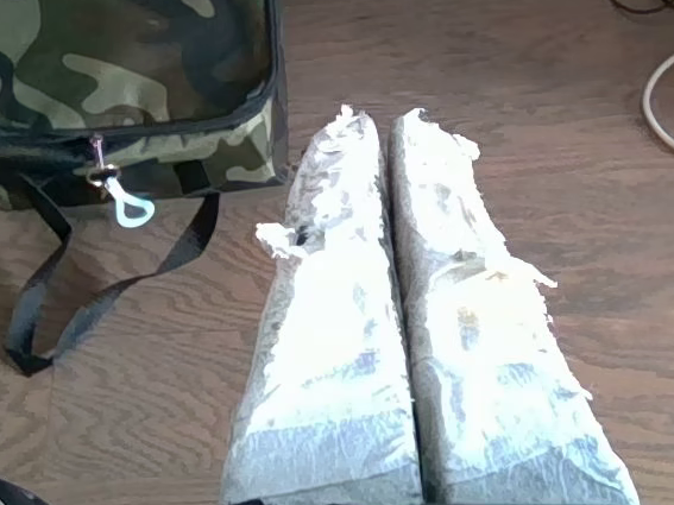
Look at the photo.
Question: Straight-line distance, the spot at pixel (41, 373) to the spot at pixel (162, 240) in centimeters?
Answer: Roughly 16.8 centimeters in a straight line.

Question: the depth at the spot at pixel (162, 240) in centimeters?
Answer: The depth is 76.7 centimeters.

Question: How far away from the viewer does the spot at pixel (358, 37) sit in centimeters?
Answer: About 85.6 centimeters.

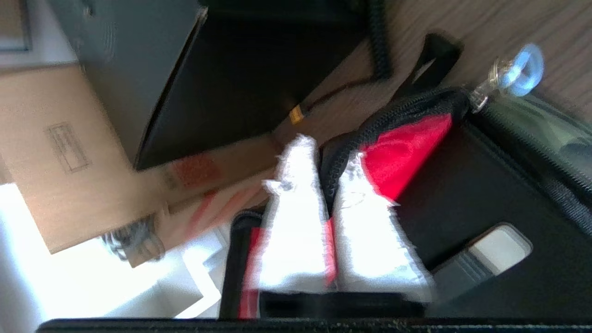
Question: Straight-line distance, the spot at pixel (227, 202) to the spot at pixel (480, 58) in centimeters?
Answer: Roughly 41.9 centimeters in a straight line.

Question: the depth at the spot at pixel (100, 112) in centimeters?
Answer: The depth is 39.5 centimeters.

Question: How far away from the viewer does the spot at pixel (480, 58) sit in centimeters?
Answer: About 31.9 centimeters.

